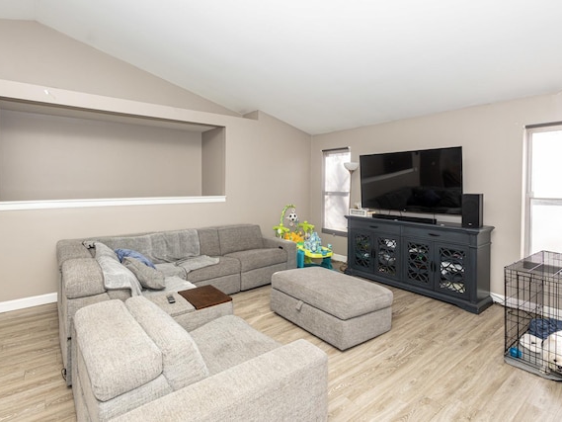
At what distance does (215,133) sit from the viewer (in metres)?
5.16

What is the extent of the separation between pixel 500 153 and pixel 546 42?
1316 millimetres

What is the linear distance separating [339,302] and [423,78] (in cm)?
254

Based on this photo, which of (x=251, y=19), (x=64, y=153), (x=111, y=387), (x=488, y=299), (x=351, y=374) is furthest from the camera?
(x=64, y=153)

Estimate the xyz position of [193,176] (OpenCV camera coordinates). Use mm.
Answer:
(-1565, -614, 5663)

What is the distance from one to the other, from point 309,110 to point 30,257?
407 cm

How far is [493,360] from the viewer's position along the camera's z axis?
2579 mm

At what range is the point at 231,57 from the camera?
12.4ft

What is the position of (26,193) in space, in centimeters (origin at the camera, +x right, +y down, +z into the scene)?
(-342, -24, 421)

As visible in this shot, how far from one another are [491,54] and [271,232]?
3.78 m

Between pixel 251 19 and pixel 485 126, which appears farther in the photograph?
pixel 485 126

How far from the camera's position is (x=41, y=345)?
8.80 ft

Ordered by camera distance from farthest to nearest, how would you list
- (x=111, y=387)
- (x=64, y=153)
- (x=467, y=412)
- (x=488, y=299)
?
(x=64, y=153) > (x=488, y=299) > (x=467, y=412) > (x=111, y=387)

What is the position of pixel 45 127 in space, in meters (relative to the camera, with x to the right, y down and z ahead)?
(-3.21, -1.13, 4.30)

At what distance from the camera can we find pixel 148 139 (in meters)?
5.19

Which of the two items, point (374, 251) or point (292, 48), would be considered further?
point (374, 251)

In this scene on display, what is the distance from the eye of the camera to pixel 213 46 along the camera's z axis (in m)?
3.61

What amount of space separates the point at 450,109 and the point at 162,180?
4.38m

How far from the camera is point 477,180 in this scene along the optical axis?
391cm

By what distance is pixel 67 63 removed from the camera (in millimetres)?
4023

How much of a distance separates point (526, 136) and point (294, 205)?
3.38 m

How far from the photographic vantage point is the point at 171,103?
15.8 feet

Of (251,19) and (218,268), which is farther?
(218,268)
